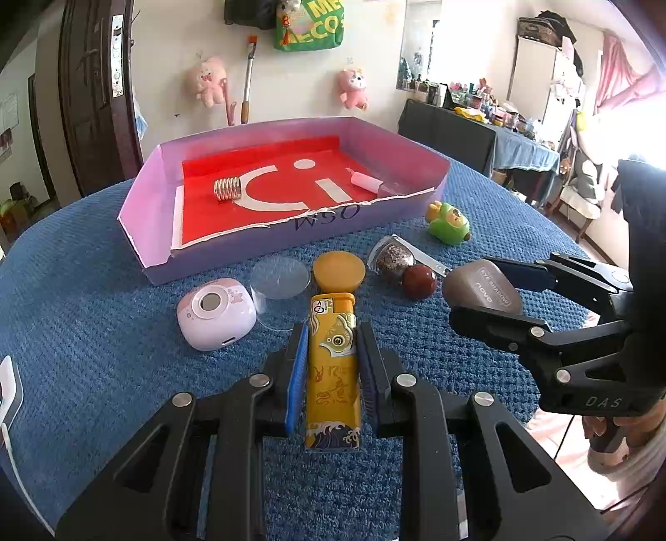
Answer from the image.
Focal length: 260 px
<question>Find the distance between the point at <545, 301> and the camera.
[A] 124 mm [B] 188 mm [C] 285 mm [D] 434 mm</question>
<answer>B</answer>
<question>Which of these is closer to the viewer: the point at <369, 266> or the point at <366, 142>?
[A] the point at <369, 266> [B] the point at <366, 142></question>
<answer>A</answer>
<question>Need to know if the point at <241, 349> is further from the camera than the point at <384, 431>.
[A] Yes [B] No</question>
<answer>A</answer>
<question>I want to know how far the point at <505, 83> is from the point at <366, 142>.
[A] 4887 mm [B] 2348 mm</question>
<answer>B</answer>
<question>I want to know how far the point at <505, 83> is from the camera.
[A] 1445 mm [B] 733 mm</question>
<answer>A</answer>
